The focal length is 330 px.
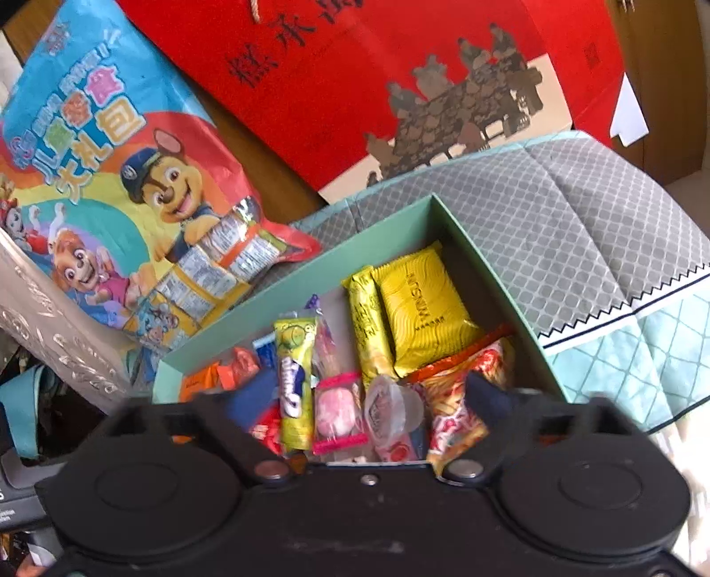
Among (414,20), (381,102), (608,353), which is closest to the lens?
(608,353)

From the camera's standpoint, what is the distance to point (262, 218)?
0.413 meters

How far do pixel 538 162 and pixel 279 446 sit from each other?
389 mm

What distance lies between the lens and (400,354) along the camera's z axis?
240 millimetres

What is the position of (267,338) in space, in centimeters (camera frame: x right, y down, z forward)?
(-10.7, 5.0, 34.4)

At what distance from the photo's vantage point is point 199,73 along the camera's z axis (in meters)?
0.270

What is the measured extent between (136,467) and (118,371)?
0.738 m

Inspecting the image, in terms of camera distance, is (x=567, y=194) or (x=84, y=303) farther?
(x=84, y=303)

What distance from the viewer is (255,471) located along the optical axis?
5.3cm

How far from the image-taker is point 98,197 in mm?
321

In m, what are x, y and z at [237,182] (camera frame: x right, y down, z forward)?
(-0.160, -0.137, 0.370)

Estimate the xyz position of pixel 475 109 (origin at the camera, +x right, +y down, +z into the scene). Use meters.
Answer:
(0.131, -0.224, 0.343)

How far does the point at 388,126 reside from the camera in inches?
14.04

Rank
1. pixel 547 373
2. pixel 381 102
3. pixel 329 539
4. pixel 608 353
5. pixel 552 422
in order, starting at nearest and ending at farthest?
pixel 329 539
pixel 552 422
pixel 547 373
pixel 608 353
pixel 381 102

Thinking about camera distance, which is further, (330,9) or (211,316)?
(211,316)

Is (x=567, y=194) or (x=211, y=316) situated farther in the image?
(x=211, y=316)

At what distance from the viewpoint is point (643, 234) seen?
0.660 ft

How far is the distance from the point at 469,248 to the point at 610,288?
0.118m

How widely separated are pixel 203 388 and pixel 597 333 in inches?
15.23

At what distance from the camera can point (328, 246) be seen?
42.7 cm

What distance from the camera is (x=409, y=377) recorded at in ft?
0.743

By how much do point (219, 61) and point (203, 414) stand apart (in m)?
0.362

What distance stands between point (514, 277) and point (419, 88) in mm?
240
